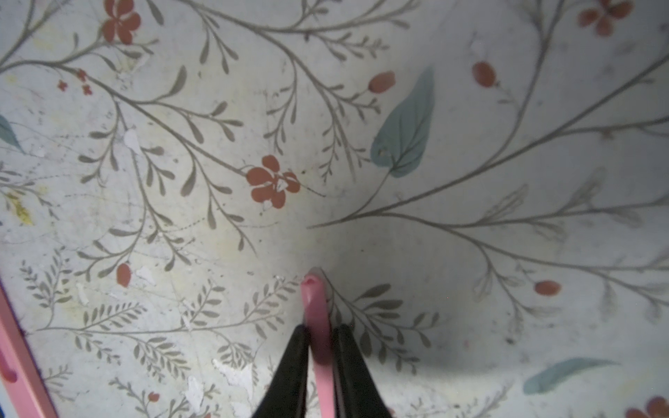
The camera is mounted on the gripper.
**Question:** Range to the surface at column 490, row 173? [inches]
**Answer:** approx. 3.0 in

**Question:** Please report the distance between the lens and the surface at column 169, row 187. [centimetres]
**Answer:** approx. 9.2 cm

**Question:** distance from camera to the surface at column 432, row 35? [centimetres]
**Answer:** approx. 7.2 cm

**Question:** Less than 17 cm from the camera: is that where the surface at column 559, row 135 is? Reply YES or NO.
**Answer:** YES

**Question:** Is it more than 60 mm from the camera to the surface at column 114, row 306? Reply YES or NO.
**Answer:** YES

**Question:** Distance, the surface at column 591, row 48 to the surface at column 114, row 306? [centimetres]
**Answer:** approx. 19.7 cm

